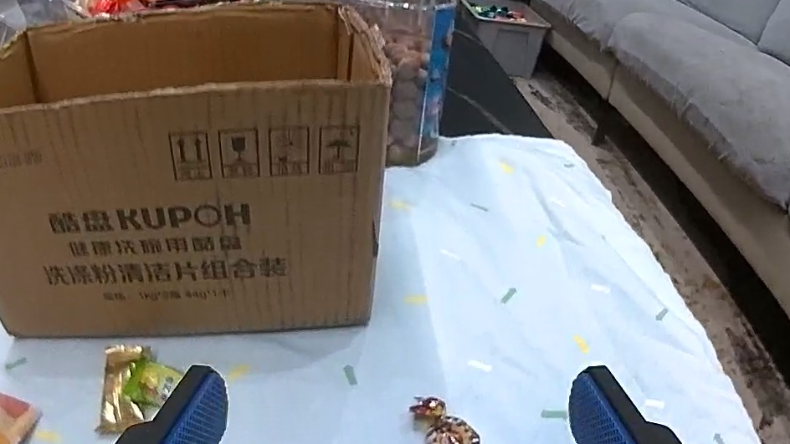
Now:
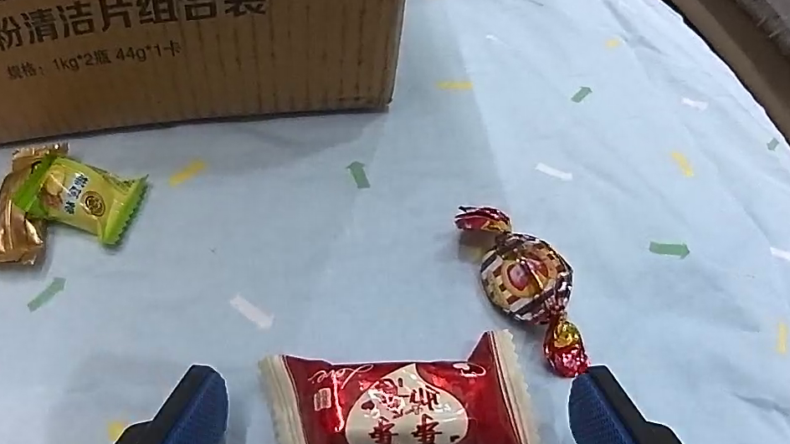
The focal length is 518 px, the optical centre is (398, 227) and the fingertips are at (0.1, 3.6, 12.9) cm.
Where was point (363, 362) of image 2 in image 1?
out of view
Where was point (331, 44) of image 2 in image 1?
[330, 292]
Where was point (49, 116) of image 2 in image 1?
[132, 324]
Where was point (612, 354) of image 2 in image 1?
out of view
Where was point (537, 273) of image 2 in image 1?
[456, 442]
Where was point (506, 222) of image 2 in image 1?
[442, 407]
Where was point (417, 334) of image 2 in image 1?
out of view
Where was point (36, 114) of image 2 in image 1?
[122, 322]
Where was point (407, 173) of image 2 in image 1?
[381, 373]
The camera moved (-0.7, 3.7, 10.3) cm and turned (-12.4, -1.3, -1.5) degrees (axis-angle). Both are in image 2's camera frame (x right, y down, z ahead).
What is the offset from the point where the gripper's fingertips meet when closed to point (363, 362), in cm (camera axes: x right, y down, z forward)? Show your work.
Match in image 1: out of view, so can't triangulate
Estimated depth: about 13.5 cm
Right of the camera = (x - centre x) * depth / focal length = (363 - 398) * 13.5 / 518 = -0.9 cm
Down from the camera = (y - centre y) * depth / focal length = (362 - 227) * 13.5 / 518 = 3.5 cm
From the fingertips = (right, down, depth) - fingertips = (-0.9, 3.5, 13.5) - (0.1, 3.6, 12.9) = (-1.0, -0.1, 0.6) cm
Would closing now pinch that exact spot? maybe
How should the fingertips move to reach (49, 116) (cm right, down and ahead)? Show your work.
Match in image 1: (132, 324)
Lens distortion: too large to triangulate
Estimated depth: about 16.7 cm
Right of the camera: about -13.8 cm
Down from the camera: about -4.4 cm
From the fingertips = (right, down, depth) - fingertips = (-13.8, -4.4, 16.7) - (0.1, 3.6, 12.9) = (-13.9, -8.0, 3.8) cm
Would closing now pinch that exact spot? no
